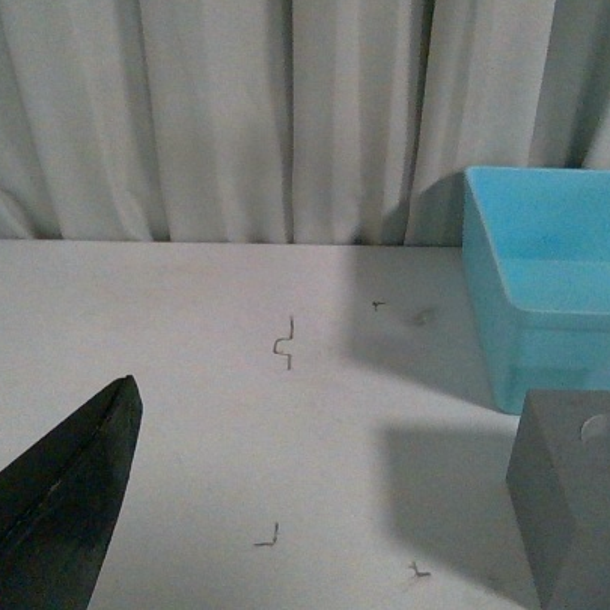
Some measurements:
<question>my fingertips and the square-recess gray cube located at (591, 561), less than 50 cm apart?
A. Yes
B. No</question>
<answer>A</answer>
